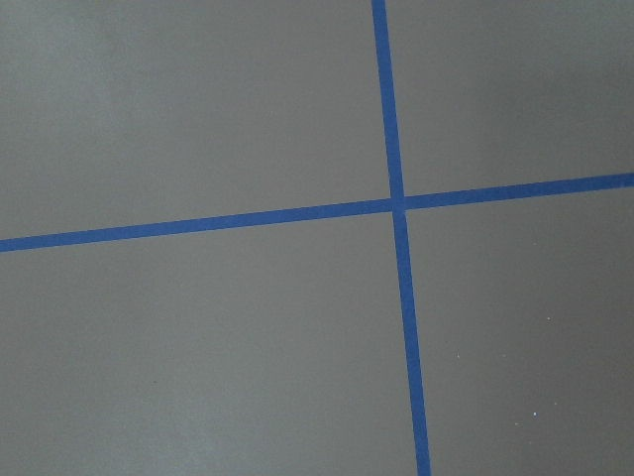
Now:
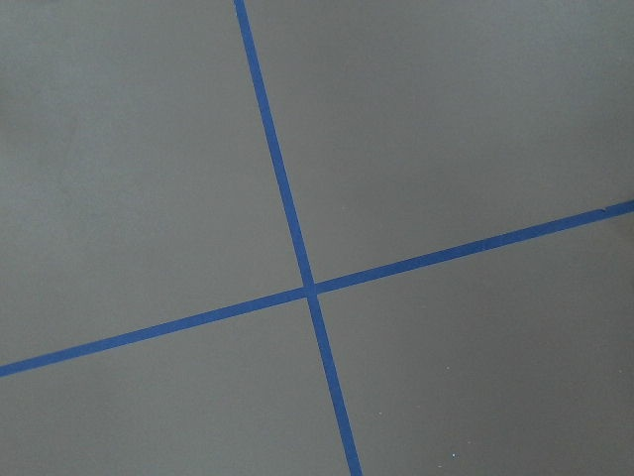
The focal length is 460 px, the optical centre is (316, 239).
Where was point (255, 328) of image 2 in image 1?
[325, 239]
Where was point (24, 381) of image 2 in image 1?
[52, 259]
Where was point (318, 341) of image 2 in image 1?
[398, 265]
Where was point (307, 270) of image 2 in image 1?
[398, 181]
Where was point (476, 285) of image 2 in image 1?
[603, 227]
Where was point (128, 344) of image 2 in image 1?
[174, 235]
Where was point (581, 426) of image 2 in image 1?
out of view
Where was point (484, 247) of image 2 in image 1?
[622, 183]
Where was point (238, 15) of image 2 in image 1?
out of view
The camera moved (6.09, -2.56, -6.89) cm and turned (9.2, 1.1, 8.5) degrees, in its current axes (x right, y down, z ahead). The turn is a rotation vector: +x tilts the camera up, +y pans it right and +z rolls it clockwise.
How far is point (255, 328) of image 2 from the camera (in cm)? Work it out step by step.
In image 1: (325, 239)
Lens distortion: small
With the camera's turn undone = (325, 239) rotated by (-9.2, -1.1, -8.5) degrees = (322, 313)
Shift in x = 322 − 255 = 67 px
Pixels from centre = 322 − 316 = 6 px
Depth = (focal length × move right − pixels from centre × move ahead) ÷ shift = (460 × 6.09 − 6 × (-6.89)) ÷ 67 = (2801.4 − (-41.34)) ÷ 67 = 2842.74 ÷ 67 = 42.4 cm
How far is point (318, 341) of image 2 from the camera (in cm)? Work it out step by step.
In image 1: (398, 265)
Lens distortion: small
With the camera's turn undone = (398, 265) rotated by (-9.2, -1.1, -8.5) degrees = (399, 328)
Shift in x = 399 − 318 = 81 px
Pixels from centre = 399 − 316 = 83 px
Depth = (focal length × move right − pixels from centre × move ahead) ÷ shift = (460 × 6.09 − 83 × (-6.89)) ÷ 81 = (2801.4 − (-571.87)) ÷ 81 = 3373.27 ÷ 81 = 41.6 cm
